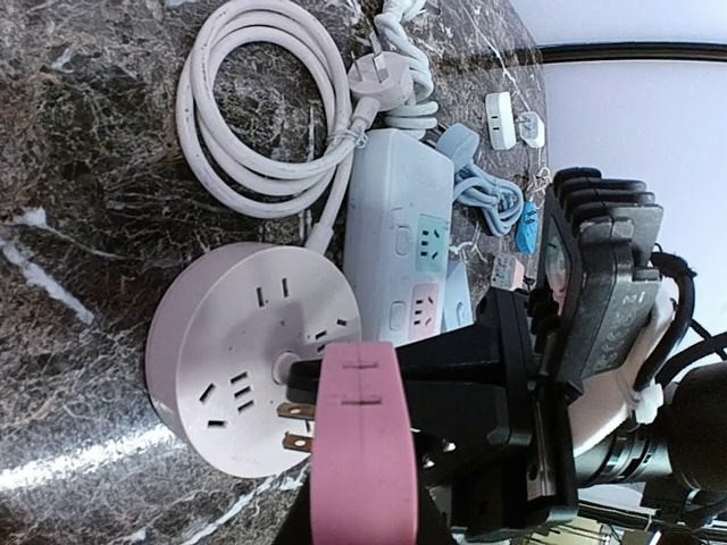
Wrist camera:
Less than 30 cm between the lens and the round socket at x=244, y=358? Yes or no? Yes.
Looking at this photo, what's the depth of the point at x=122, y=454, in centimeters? 12.6
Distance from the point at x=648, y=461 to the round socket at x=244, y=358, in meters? 0.183
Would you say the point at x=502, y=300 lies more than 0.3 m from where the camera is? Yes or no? No.
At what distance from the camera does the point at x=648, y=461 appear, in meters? 0.128
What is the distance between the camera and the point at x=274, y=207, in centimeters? 17.0
